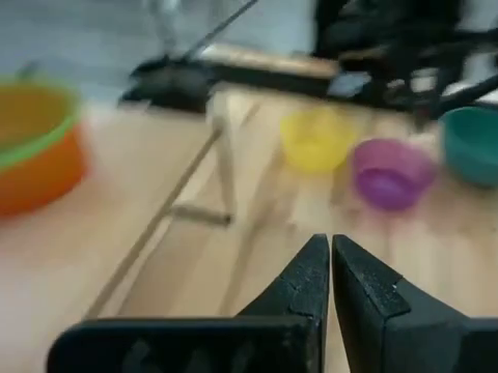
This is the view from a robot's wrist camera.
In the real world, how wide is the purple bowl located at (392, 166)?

Around 4.4 inches across.

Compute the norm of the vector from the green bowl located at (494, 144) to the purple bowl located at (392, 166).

Estimated: 7.0 inches.

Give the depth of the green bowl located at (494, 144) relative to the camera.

21.4 inches.

